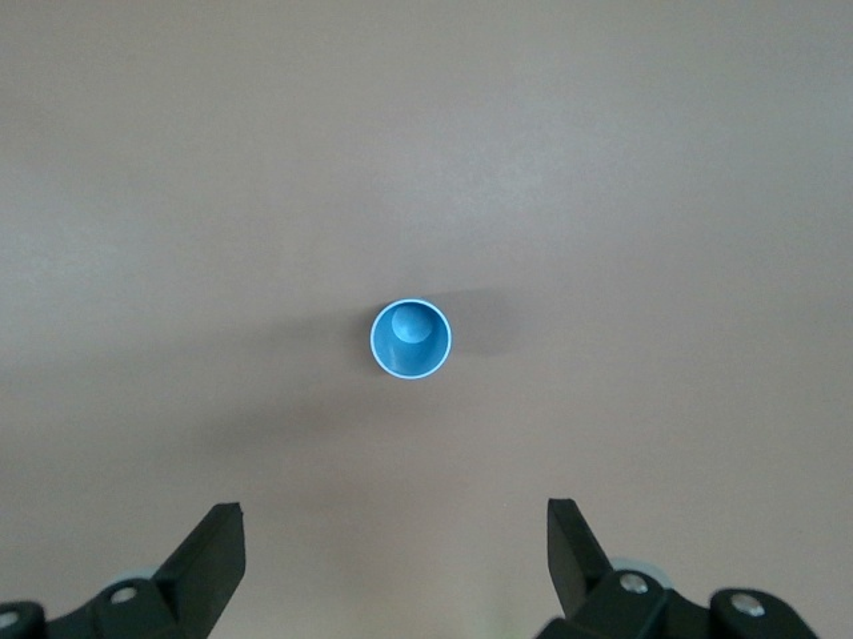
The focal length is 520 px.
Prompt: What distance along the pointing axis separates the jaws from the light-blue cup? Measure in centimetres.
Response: 43.8 cm.

